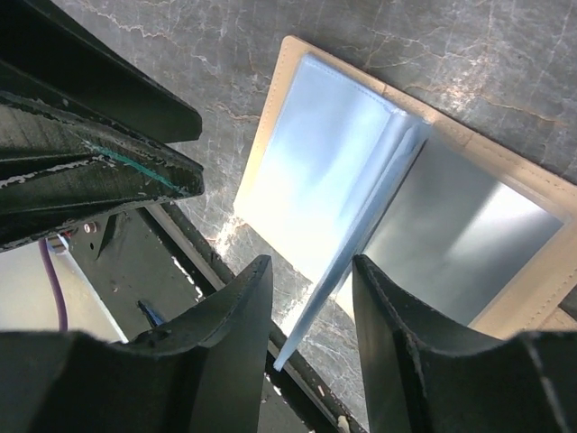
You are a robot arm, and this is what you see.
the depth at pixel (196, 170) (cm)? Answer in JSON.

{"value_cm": 14.5}

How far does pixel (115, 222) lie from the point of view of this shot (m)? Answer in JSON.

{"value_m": 0.328}

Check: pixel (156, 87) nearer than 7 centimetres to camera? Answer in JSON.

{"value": false}

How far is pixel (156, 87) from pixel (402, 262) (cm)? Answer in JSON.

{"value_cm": 12.8}

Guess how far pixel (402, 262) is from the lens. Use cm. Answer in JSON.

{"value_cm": 17.5}

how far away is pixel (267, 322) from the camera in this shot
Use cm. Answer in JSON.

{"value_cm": 12.5}

